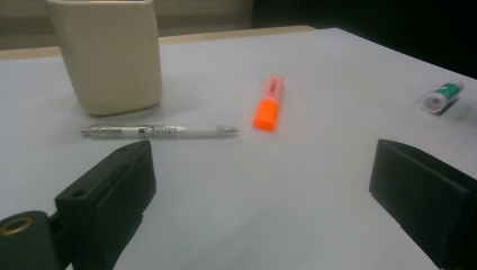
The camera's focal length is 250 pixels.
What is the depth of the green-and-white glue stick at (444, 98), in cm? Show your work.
Actual span ≈ 2.6 cm
Edges: (437, 89), (448, 104)
Apparent span = sqrt((448 - 437)^2 + (104 - 89)^2) = 19 px
Depth = focal length * actual span / apparent span = 250 * 2.6 / 19 = 34.2 cm
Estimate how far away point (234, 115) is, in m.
0.283
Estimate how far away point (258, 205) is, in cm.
19.2
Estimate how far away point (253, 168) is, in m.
0.222
